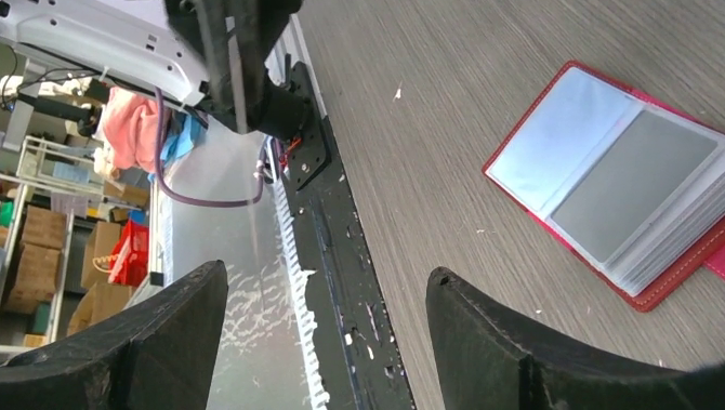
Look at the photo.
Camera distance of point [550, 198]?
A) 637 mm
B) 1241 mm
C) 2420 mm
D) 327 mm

D

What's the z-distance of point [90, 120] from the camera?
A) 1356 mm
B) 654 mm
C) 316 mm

A

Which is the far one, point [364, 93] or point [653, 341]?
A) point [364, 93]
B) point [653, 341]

A

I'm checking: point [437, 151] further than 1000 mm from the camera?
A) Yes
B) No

B

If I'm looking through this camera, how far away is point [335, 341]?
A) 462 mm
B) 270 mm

A

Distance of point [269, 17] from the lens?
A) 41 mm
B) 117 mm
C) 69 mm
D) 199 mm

D

